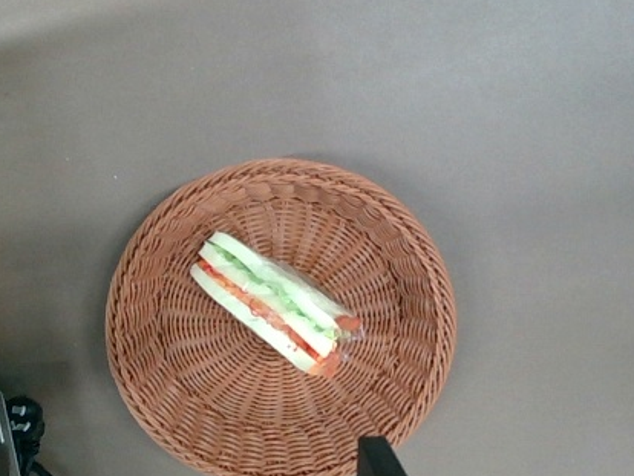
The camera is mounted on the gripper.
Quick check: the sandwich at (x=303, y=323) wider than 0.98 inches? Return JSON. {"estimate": true}
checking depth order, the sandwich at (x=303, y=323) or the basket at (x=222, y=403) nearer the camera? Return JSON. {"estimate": "sandwich"}
